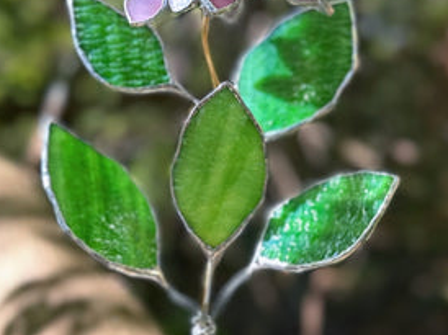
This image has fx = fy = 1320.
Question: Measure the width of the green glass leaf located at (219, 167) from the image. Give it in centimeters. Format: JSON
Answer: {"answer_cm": 3}

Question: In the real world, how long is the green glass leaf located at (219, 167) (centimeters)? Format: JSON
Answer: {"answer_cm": 6}

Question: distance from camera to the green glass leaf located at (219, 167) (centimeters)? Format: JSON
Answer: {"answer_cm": 48}

